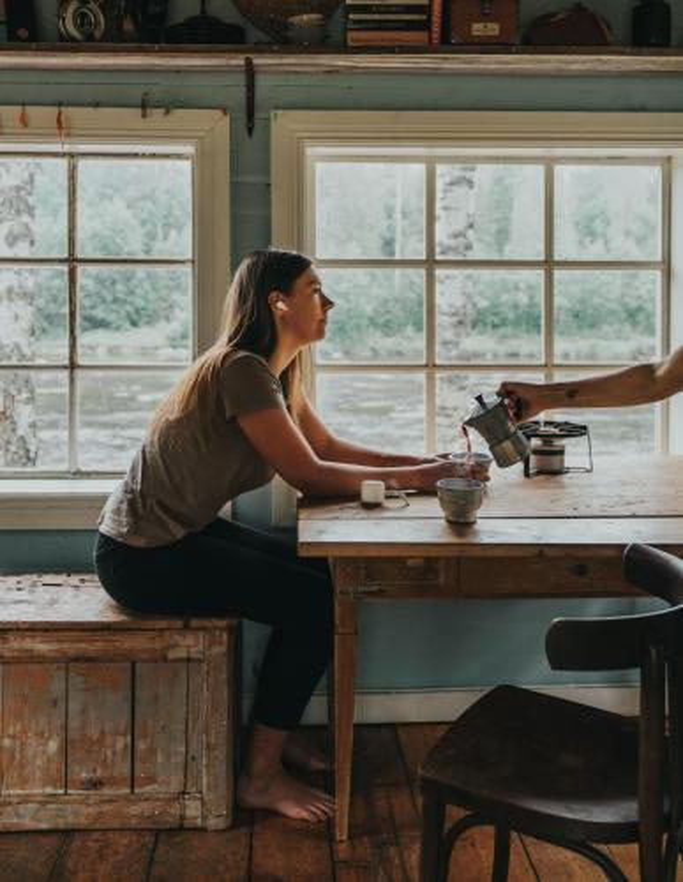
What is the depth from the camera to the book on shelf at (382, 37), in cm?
313.5
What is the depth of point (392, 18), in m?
3.13
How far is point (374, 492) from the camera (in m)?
2.67
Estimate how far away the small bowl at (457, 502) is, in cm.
246.3
